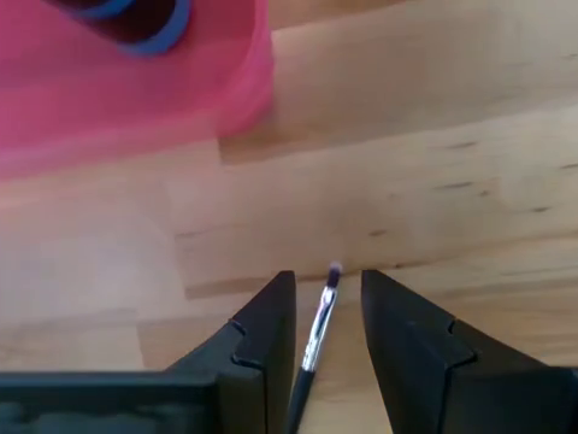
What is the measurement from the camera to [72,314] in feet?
0.506

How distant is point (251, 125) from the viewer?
14.1cm

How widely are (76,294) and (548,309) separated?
175 mm

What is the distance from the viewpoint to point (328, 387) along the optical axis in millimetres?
145

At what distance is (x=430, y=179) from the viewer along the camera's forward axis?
136 mm

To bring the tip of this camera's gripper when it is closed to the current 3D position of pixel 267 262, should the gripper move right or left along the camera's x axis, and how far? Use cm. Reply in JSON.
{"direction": "left", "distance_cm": 2.1}

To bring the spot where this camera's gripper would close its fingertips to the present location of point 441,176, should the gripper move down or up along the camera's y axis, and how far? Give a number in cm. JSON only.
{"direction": "up", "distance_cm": 3.2}

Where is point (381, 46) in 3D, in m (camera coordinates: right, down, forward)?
(0.032, -0.059, 0.135)

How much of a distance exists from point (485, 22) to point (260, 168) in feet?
0.301

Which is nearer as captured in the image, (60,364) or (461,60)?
(461,60)

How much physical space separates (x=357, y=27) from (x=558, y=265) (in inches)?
4.28

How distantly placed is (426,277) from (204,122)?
0.098 meters

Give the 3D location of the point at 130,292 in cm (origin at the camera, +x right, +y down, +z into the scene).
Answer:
(-6.1, 2.9, 15.1)

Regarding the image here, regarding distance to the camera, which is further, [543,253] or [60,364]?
[60,364]

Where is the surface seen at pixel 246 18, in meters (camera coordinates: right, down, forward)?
(-0.015, -0.071, 0.139)

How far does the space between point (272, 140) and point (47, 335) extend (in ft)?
0.387

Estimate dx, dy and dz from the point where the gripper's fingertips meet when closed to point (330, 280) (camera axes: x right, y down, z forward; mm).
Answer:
(2, 5, 33)

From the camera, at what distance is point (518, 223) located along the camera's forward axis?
0.134 meters

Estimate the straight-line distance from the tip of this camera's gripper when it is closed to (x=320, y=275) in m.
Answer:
0.034

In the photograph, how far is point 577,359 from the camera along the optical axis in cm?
13.5

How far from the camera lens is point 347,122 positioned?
0.138m

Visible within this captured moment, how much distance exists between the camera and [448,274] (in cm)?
13.7

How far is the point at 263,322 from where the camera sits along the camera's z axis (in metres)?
0.072

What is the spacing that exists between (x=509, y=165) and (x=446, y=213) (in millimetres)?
27
